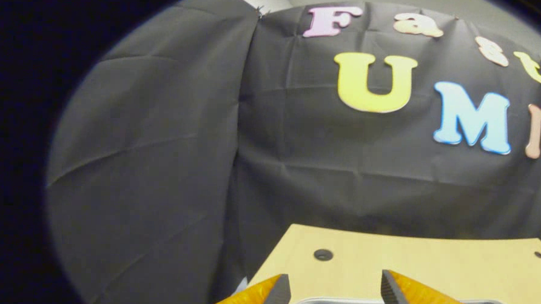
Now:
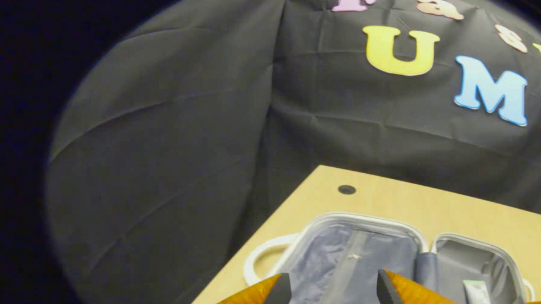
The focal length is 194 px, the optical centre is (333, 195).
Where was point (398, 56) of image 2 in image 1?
[372, 89]
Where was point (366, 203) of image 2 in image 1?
[345, 270]
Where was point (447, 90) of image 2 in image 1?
[426, 125]
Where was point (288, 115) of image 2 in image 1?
[255, 163]
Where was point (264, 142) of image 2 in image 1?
[231, 191]
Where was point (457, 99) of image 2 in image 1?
[437, 134]
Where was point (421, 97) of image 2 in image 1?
[398, 139]
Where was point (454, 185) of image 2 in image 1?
[437, 227]
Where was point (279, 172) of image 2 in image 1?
[249, 224]
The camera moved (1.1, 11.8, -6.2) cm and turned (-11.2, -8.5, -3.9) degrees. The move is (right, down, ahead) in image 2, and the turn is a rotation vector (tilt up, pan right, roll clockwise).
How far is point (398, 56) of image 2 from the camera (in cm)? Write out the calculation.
In image 1: (372, 89)
Lens distortion: too large to triangulate
Depth ≈ 63.3 cm
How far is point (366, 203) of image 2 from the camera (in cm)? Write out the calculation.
In image 1: (345, 270)
Lens distortion: too large to triangulate
Depth ≈ 60.4 cm
